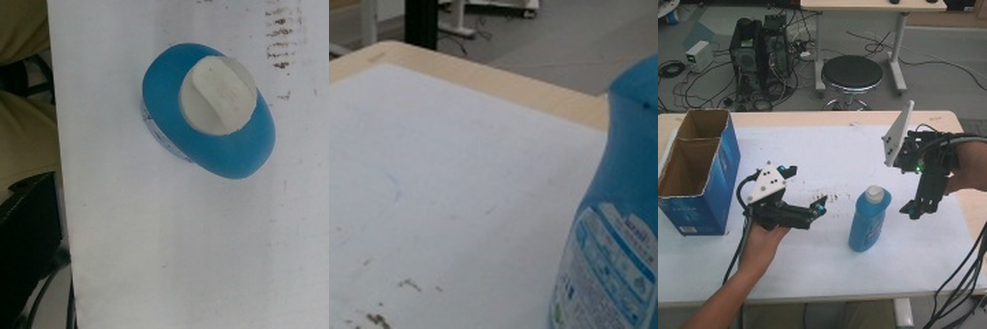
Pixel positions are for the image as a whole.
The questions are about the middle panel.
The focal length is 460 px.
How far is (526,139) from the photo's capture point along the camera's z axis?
1.543 feet

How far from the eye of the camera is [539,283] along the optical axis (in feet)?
1.010

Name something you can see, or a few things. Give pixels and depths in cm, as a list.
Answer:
- blue bottle [637,176]: 18.9 cm

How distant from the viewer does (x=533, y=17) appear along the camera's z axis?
263.3 cm

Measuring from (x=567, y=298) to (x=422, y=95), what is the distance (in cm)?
34.2

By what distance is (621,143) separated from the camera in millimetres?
197

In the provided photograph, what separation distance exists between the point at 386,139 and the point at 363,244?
149mm

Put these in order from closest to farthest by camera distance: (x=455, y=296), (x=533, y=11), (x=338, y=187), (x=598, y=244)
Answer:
(x=598, y=244)
(x=455, y=296)
(x=338, y=187)
(x=533, y=11)

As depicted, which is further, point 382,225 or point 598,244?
point 382,225

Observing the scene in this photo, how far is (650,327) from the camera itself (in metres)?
0.197

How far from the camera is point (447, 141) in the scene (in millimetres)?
449

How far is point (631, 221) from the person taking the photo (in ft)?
0.640

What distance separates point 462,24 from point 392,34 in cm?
44.0

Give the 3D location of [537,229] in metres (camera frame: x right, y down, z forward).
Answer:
(0.031, 0.049, 0.355)

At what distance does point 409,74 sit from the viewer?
582 millimetres

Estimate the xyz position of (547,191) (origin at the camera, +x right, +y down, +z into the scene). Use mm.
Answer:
(43, 23, 398)

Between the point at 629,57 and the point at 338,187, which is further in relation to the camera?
the point at 629,57

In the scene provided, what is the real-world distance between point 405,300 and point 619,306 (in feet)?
0.424
